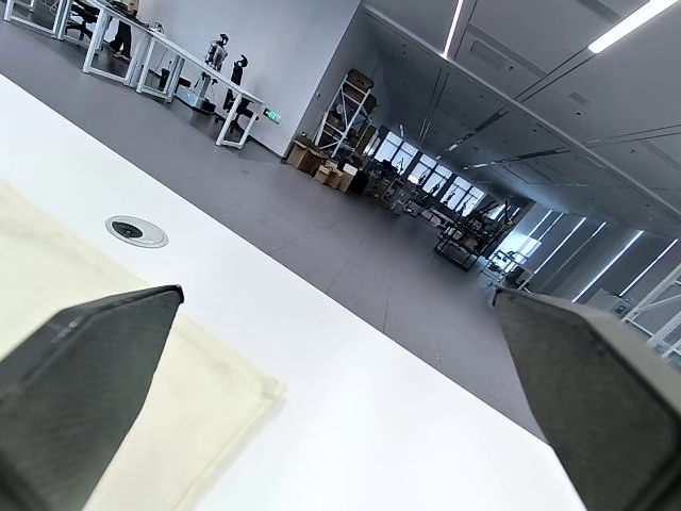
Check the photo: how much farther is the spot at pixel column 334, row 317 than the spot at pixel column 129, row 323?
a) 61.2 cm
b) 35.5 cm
b) 35.5 cm
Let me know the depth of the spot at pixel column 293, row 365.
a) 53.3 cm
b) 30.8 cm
b) 30.8 cm
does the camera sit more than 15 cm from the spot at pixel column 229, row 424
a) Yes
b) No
a) Yes
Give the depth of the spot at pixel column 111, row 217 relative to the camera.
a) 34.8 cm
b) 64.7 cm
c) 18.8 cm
a) 34.8 cm
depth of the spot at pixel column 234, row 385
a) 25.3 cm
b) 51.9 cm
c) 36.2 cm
a) 25.3 cm
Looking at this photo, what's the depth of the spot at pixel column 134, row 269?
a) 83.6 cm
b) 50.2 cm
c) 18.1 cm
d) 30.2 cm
d) 30.2 cm
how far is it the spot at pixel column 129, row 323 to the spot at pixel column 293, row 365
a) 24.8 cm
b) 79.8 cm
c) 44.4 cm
a) 24.8 cm
